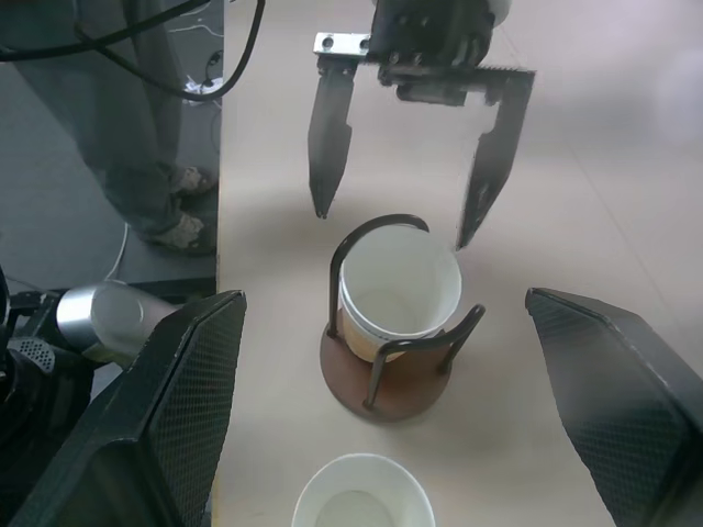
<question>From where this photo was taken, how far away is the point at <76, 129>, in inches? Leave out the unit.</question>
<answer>33.4</answer>
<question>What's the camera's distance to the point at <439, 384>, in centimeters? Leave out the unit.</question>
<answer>32.6</answer>
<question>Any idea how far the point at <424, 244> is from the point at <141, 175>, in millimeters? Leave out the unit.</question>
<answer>940</answer>
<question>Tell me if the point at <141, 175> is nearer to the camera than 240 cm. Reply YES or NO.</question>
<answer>YES.</answer>
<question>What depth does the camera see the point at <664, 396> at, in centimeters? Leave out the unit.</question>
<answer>6.1</answer>
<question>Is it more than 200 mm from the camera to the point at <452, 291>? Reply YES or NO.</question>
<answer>YES.</answer>
